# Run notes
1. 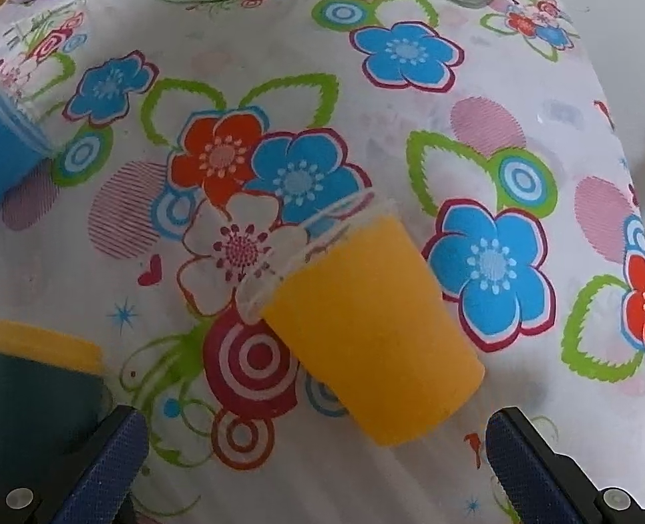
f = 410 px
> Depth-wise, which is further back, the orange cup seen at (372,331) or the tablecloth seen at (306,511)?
The tablecloth, by depth.
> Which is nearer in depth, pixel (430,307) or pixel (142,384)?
I'd say pixel (430,307).
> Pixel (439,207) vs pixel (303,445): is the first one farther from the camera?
Yes
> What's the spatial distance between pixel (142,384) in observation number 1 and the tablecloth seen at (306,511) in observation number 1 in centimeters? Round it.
I get 10 centimeters.
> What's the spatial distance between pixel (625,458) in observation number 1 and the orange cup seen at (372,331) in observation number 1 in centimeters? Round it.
Estimated: 18 centimeters.
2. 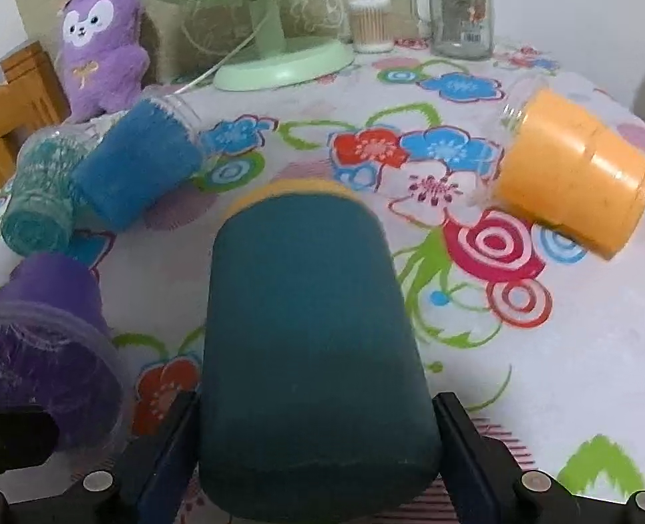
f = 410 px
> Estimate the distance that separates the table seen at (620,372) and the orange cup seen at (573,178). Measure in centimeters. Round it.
approx 9 centimeters
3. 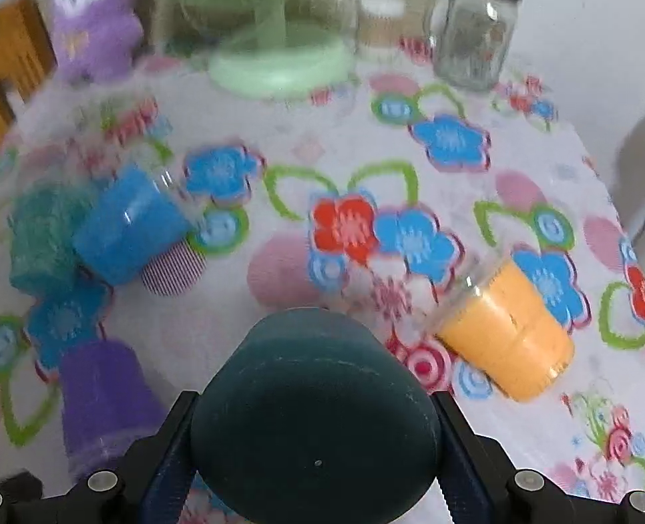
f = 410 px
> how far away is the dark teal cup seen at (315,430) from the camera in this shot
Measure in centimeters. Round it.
I'd estimate 8 centimeters.
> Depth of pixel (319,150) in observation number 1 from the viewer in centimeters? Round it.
Depth: 23 centimeters.
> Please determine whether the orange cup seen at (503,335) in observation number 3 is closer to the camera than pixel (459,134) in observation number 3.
Yes
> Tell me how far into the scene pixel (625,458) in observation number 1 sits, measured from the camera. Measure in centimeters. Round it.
Around 16 centimeters.
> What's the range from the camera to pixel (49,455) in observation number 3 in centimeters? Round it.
It's 21 centimeters away.
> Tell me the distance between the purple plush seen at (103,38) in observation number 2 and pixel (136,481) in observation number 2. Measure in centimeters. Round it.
It comes to 55 centimeters.
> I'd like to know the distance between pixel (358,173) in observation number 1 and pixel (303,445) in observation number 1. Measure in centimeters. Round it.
That's roughly 14 centimeters.
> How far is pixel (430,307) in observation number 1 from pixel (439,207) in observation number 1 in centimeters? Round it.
roughly 10 centimeters
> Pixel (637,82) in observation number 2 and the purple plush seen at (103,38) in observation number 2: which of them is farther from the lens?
The more distant is pixel (637,82) in observation number 2.
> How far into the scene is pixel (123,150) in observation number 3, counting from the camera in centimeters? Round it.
37 centimeters from the camera.
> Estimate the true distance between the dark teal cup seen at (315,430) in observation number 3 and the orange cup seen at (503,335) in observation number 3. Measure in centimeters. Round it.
Around 16 centimeters, point to point.
